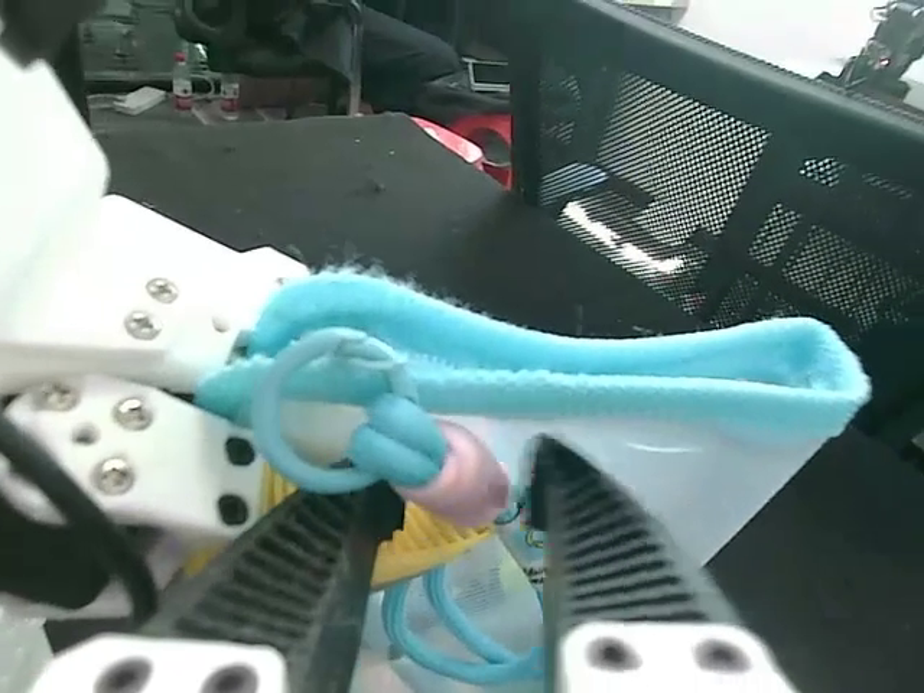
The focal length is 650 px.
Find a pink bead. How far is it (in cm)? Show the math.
Pixel: (469, 491)
Edges: (439, 515), (484, 446)
Apparent size = sqrt((484 - 439)**2 + (515 - 446)**2) = 82 px
Real size ~ 1.5 cm
Depth = focal length * real size / apparent size = 650 * 1.5 / 82 = 11.9 cm
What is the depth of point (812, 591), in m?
0.336
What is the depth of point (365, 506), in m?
0.112
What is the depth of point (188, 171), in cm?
54.6
